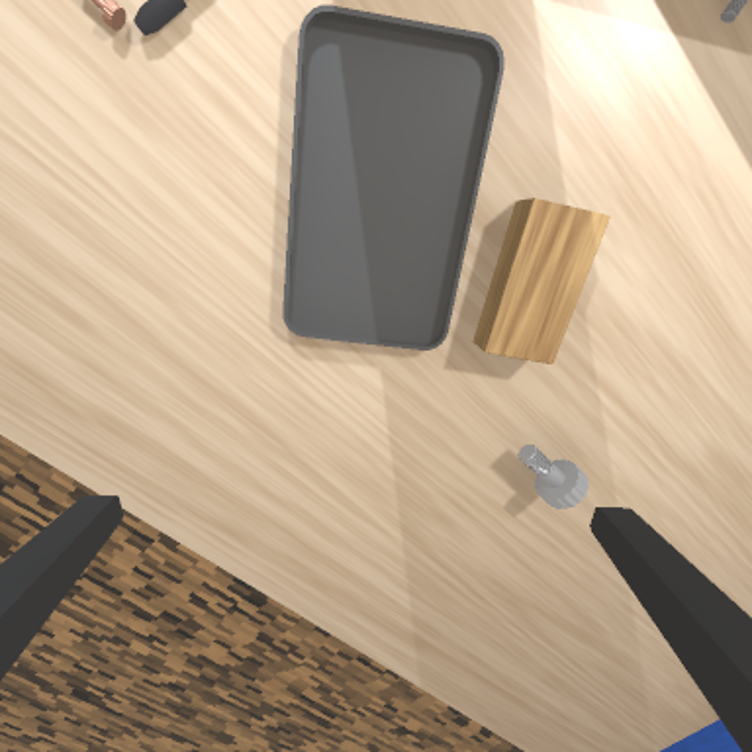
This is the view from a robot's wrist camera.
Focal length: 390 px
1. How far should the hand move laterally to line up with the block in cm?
11.4 right
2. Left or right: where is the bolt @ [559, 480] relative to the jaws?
right
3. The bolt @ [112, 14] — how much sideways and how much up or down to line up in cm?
13.2 left, 15.1 up
